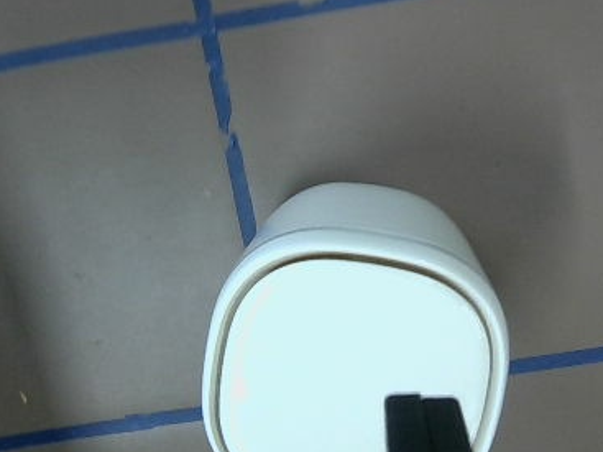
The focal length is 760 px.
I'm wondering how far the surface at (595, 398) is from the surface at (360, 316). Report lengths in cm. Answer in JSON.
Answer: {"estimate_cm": 22.5}
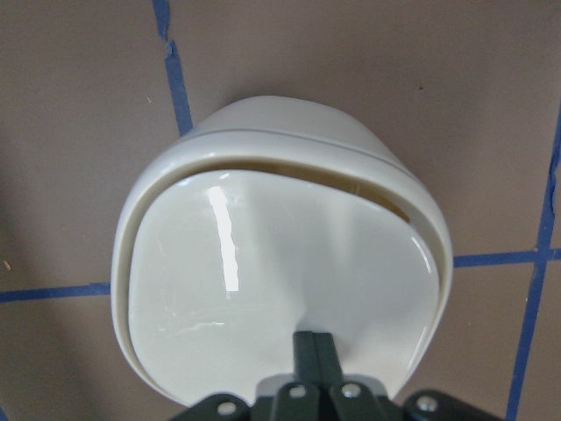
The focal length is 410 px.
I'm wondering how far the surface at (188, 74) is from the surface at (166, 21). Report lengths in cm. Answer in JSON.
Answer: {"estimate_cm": 3.2}
